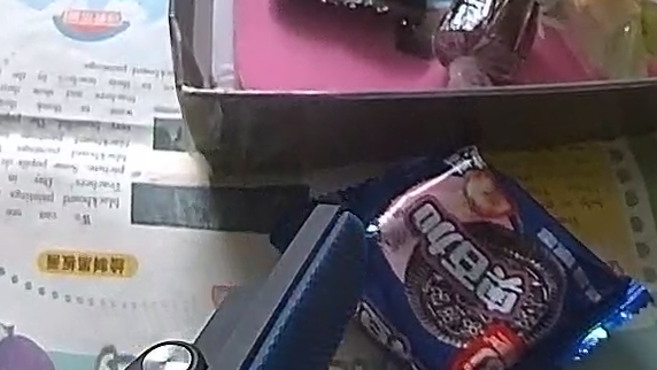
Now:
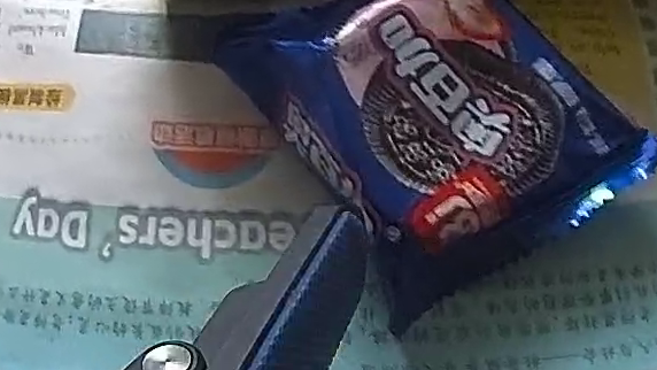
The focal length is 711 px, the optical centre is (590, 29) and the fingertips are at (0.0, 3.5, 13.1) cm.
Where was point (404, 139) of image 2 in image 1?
[440, 306]
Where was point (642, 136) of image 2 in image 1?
[627, 283]
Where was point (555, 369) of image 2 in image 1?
out of view
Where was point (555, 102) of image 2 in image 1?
[557, 265]
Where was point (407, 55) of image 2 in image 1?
[436, 237]
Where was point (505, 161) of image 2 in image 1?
[521, 316]
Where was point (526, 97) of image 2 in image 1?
[533, 262]
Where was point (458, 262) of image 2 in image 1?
out of view
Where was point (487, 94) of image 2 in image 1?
[502, 263]
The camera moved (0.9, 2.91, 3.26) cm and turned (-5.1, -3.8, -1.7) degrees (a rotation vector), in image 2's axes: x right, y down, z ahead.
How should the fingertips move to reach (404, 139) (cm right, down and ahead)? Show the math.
Match in image 1: (440, 306)
Lens distortion: too large to triangulate
Estimated depth ~ 13.2 cm
Right of the camera ~ -3.6 cm
Down from the camera ~ 2.1 cm
Offset = (right, down, depth) - fingertips = (-3.6, 2.1, 13.2) - (0.0, 3.5, 13.1) = (-3.6, -1.4, 0.1) cm
Between the fingers? maybe
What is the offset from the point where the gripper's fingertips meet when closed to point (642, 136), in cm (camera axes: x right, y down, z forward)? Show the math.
Match in image 1: (627, 283)
Lens distortion: too large to triangulate
Estimated depth ~ 15.7 cm
Right of the camera = (x - centre x) * depth / focal length = (642 - 590) * 15.7 / 711 = 1.1 cm
Down from the camera = (y - centre y) * depth / focal length = (136 - 29) * 15.7 / 711 = 2.4 cm
Offset = (right, down, depth) - fingertips = (1.1, 2.4, 15.7) - (0.0, 3.5, 13.1) = (1.1, -1.1, 2.6) cm
Between the fingers? no
